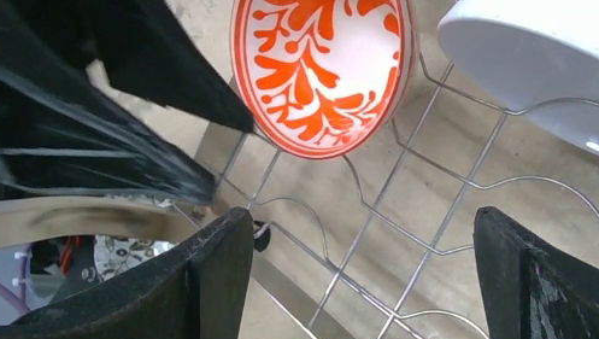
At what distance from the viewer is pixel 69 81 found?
0.610 feet

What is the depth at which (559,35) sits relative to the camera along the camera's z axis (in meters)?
0.16

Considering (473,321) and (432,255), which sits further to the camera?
(432,255)

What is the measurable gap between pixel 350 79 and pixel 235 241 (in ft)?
0.59

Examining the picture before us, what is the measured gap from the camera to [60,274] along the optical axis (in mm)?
529

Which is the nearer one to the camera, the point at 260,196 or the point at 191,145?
the point at 260,196

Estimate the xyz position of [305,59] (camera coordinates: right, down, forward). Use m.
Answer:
(0.004, -0.063, 0.303)

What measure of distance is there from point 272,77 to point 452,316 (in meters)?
0.17

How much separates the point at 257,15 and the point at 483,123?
0.14m

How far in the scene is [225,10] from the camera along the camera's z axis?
48.5cm

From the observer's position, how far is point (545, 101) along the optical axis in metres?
0.21

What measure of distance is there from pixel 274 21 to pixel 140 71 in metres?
0.09

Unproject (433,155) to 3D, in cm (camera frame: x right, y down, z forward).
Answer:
(8.2, -0.9, 31.3)

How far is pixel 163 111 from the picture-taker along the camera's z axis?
515mm

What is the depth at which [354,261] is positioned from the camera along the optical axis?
0.34 metres

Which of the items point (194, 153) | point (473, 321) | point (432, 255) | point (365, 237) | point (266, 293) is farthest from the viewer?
point (194, 153)

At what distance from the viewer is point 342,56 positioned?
11.65 inches

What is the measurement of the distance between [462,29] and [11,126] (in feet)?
0.56

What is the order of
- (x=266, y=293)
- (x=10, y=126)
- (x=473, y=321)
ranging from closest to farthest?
(x=10, y=126) < (x=473, y=321) < (x=266, y=293)

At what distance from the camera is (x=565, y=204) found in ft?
0.84

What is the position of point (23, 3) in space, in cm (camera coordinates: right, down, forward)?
(-9.8, -6.0, 20.1)

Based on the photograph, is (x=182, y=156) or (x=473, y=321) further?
(x=473, y=321)

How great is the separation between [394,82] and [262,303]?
0.20 meters
